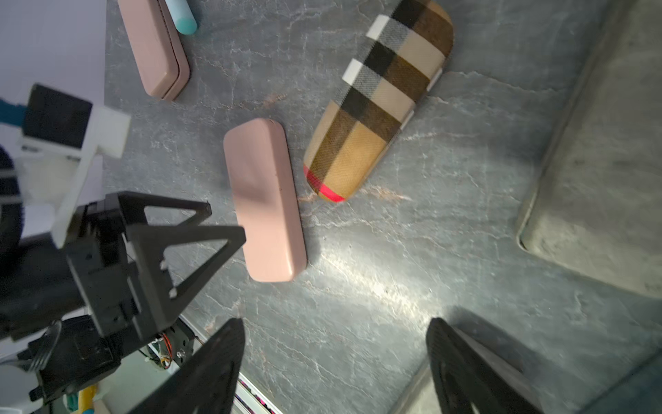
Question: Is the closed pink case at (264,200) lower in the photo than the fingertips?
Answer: No.

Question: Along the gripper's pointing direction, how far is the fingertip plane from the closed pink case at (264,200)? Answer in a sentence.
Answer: The approach depth from the fingertips to the closed pink case is about 153 millimeters.

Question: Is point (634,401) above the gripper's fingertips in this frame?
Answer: No.

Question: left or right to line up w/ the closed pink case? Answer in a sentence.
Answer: Horizontally, the closed pink case is offset from the gripper to the left.

